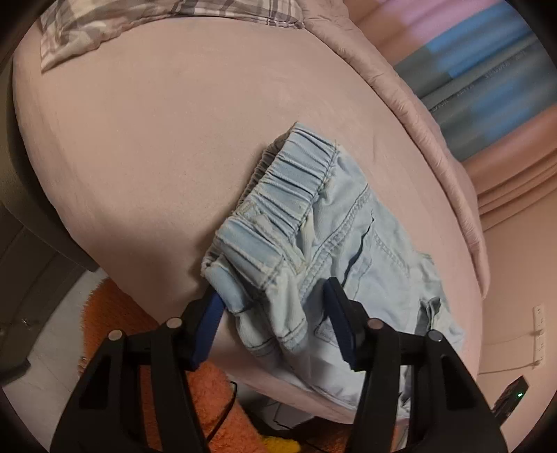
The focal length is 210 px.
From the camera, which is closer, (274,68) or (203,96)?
(203,96)

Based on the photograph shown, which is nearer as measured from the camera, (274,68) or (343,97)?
(274,68)

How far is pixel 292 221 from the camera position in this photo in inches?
4.06

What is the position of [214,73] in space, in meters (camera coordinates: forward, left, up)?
(0.156, 0.061, 0.147)

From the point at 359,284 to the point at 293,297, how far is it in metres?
0.065

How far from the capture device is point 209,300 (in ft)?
0.287

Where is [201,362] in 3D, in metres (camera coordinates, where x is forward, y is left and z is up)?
(0.064, 0.029, -0.049)

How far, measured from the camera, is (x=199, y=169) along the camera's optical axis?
0.387 feet

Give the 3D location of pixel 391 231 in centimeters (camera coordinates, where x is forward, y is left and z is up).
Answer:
(17.7, -10.3, -0.3)

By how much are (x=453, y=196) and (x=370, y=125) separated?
1.709 feet

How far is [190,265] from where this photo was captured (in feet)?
0.323

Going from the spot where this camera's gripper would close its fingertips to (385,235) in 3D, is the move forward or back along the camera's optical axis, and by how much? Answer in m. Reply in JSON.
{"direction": "forward", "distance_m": 0.041}

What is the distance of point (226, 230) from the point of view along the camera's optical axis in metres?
0.091

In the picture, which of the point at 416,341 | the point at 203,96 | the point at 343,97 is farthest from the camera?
the point at 343,97

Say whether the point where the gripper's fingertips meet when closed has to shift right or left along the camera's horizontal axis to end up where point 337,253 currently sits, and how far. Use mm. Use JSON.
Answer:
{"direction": "right", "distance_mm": 35}

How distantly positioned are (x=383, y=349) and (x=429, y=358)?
19 mm

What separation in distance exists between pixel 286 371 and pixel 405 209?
10.99 inches

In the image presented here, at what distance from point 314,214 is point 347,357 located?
7.4cm

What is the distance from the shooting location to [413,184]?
0.358 meters

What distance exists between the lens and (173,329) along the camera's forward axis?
67 mm

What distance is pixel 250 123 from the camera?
0.511ft

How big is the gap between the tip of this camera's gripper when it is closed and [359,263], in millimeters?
55

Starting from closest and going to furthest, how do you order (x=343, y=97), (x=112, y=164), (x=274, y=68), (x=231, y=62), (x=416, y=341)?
(x=416, y=341), (x=112, y=164), (x=231, y=62), (x=274, y=68), (x=343, y=97)

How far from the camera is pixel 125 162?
0.093 metres

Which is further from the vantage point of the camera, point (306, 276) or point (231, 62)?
point (231, 62)

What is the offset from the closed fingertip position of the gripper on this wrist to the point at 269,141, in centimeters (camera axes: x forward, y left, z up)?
(3.0, 0.7, 10.4)

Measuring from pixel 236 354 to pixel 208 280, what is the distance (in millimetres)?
47
